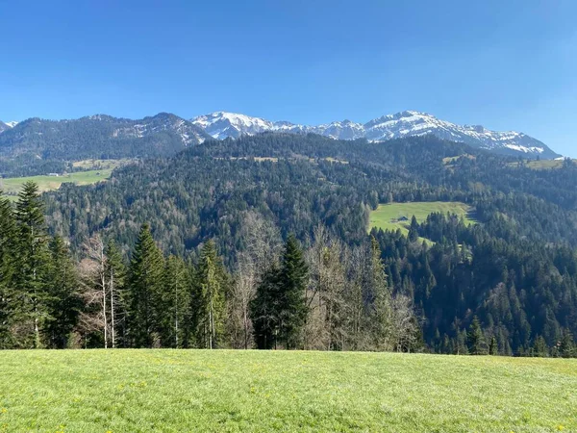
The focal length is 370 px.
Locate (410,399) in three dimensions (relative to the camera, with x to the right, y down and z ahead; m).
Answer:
(6.28, 9.46, 19.17)

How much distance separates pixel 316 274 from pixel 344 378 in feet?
90.8

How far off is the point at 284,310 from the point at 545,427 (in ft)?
115

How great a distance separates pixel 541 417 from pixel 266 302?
36.6 metres

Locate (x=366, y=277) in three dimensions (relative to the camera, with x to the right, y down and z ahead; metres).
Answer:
(13.41, 10.45, 63.53)

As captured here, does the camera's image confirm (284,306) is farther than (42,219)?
Yes

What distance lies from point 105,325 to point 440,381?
37.9 meters

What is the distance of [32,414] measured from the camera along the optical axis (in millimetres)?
14344

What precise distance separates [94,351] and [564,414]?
107 ft

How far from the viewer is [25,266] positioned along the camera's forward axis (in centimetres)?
3950

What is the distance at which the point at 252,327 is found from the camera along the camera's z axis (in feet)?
206

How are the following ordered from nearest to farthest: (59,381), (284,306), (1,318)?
1. (59,381)
2. (1,318)
3. (284,306)

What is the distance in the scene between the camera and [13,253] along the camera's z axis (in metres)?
38.9

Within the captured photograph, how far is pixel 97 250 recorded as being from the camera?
44.5 m

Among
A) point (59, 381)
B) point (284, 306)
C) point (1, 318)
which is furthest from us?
point (284, 306)

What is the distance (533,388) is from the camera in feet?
75.9

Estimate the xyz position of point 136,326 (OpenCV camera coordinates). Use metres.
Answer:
(-21.58, 15.59, 52.56)

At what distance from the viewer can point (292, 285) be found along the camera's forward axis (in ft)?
163

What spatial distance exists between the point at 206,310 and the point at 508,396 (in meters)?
40.7

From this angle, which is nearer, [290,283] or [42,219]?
[42,219]

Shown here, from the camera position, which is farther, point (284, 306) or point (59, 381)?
point (284, 306)

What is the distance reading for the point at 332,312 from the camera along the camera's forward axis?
52.1 meters

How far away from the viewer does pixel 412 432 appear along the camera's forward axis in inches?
580
